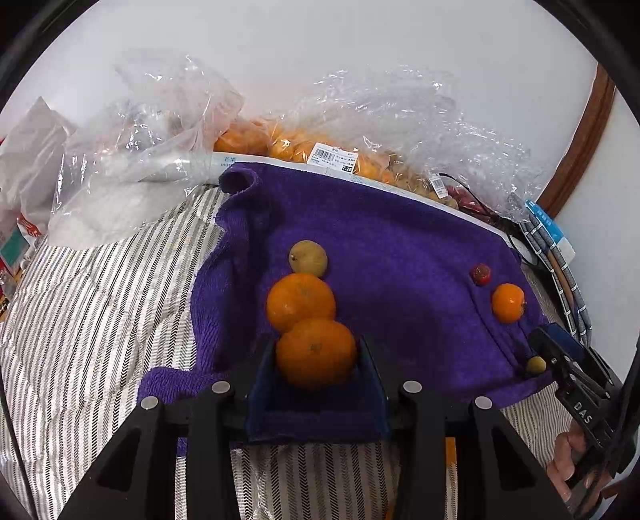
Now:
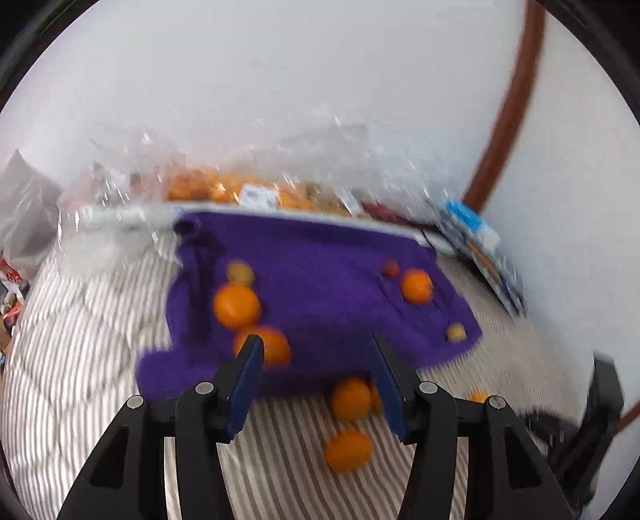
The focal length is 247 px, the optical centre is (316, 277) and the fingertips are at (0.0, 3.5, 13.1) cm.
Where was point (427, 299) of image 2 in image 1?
[517, 317]
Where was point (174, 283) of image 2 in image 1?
[212, 256]
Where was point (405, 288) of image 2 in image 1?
[495, 300]
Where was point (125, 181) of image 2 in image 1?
[161, 122]
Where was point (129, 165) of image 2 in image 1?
[166, 100]
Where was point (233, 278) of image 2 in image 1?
[296, 258]
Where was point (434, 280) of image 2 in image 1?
[524, 294]
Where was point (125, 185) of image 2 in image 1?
[160, 127]
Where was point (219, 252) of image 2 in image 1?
[277, 220]
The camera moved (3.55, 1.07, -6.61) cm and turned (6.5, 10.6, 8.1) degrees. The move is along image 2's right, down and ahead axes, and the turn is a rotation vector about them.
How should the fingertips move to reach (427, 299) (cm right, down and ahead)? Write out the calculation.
In image 1: (517, 317)
Lens distortion: too large to triangulate
Depth by eye: about 28.6 cm
Right of the camera: about 13.9 cm
Down from the camera: about 2.8 cm
From the fingertips = (right, down, depth) - fingertips = (13.9, 2.8, 28.6) - (0.0, 3.5, 13.1) = (13.9, -0.7, 15.5) cm
Would the fingertips close on that exact spot? no
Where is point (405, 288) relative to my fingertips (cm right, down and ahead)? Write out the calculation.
In image 1: (495, 300)
Lens distortion: too large to triangulate
Depth by eye: about 29.4 cm
Right of the camera: about 11.1 cm
Down from the camera: about 1.4 cm
From the fingertips = (right, down, depth) - fingertips = (11.1, 1.4, 29.4) - (0.0, 3.5, 13.1) = (11.1, -2.1, 16.3) cm
Would the fingertips close on that exact spot? no
